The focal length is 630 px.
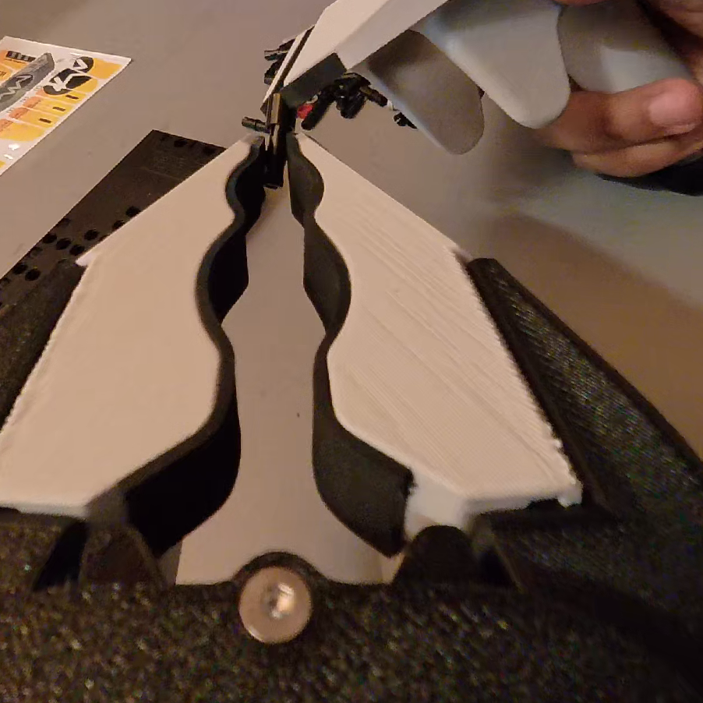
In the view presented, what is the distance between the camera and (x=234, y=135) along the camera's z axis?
0.936ft

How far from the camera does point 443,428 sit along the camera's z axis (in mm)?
77

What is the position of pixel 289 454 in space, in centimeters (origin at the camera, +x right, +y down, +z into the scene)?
(-2.0, 2.8, 20.0)

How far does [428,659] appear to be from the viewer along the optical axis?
57 millimetres

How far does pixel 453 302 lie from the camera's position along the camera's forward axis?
0.091m

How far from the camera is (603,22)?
184mm

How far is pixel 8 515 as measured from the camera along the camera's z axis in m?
0.065

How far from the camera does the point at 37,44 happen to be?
36.9 cm

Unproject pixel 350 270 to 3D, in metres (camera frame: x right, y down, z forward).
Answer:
(-0.001, -0.013, 0.095)

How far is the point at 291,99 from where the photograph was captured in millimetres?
138

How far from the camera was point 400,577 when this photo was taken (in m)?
0.067

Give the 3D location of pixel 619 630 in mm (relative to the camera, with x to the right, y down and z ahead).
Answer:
(22, 22, 64)
